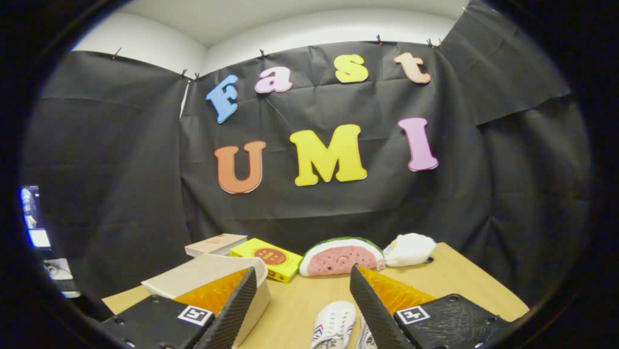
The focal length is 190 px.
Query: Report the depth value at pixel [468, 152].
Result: 71.9 centimeters.
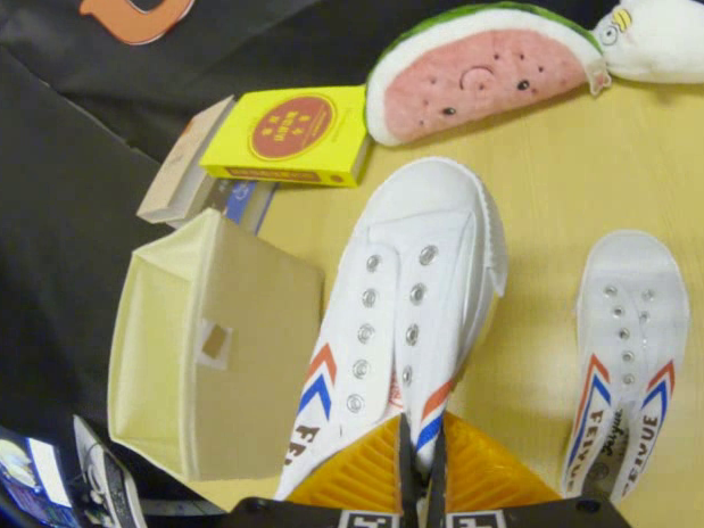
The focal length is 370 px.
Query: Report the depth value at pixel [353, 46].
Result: 57.9 centimeters.
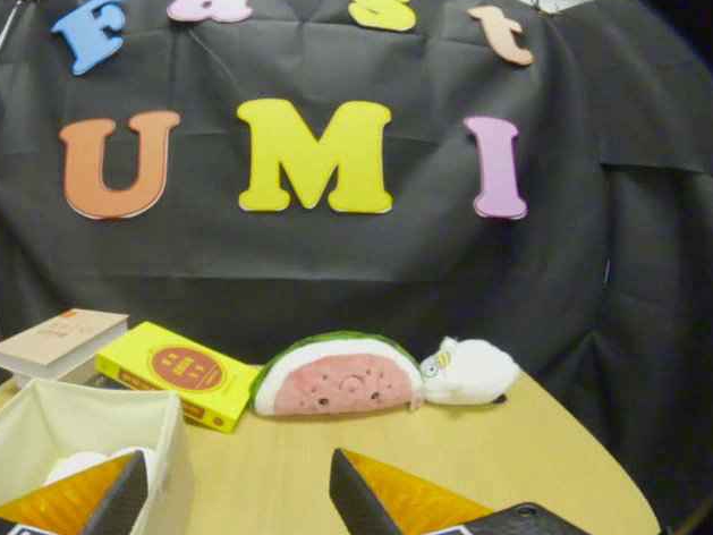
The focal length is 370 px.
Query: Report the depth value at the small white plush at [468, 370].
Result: 59.7 centimeters.
